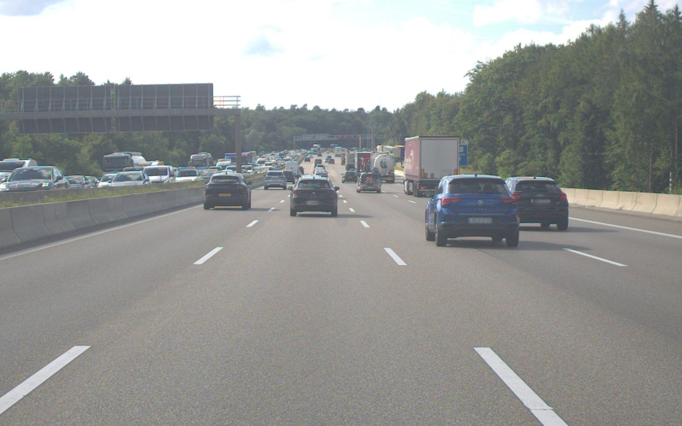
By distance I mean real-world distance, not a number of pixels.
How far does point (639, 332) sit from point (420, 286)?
605 centimetres

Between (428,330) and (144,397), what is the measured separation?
495 centimetres

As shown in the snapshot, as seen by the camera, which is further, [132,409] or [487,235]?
[487,235]

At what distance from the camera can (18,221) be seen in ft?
99.1

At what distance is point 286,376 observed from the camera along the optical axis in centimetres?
1121

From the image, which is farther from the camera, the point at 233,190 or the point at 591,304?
the point at 233,190

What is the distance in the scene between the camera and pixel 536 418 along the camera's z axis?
30.6 feet

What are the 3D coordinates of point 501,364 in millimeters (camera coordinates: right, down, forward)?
(1306, 1229, 11896)

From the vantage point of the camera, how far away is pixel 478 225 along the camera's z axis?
96.9 ft

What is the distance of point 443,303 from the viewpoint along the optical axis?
17.4 m

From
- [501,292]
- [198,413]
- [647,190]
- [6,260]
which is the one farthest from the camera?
[647,190]

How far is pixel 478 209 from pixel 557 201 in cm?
1004

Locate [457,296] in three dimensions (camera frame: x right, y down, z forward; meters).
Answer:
(1.48, 1.05, 18.45)

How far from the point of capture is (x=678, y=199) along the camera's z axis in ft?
177

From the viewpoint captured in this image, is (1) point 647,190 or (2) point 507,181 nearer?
(2) point 507,181

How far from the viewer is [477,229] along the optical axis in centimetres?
2963

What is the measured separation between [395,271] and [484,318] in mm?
7605

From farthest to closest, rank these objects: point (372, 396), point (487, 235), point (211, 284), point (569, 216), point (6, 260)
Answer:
point (569, 216) > point (487, 235) > point (6, 260) > point (211, 284) > point (372, 396)

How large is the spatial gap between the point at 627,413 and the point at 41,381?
4257 millimetres

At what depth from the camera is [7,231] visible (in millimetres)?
29009

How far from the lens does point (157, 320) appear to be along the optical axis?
1523 centimetres

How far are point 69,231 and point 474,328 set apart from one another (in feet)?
71.5

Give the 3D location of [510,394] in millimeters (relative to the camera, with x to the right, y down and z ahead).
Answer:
(1192, 1270, 10304)
